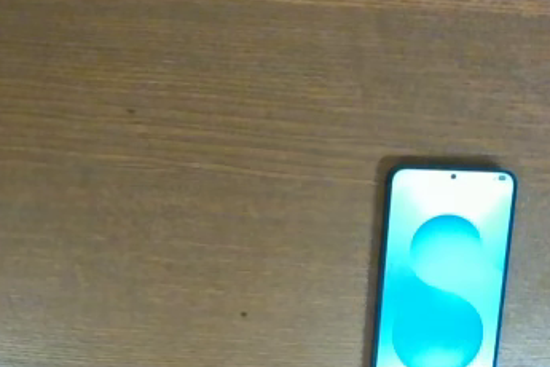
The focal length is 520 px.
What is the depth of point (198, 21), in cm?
31.3
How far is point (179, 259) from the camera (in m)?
0.330
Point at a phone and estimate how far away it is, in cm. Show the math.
Pixel: (448, 216)
Edge pixels: (379, 285), (503, 297)
Apparent size = sqrt((503 - 379)**2 + (297 - 285)**2) = 125 px
Actual size ~ 7.6 cm
Distance = focal length * actual size / apparent size = 520 * 7.6 / 125 = 31.6 cm
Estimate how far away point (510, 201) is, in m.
0.311
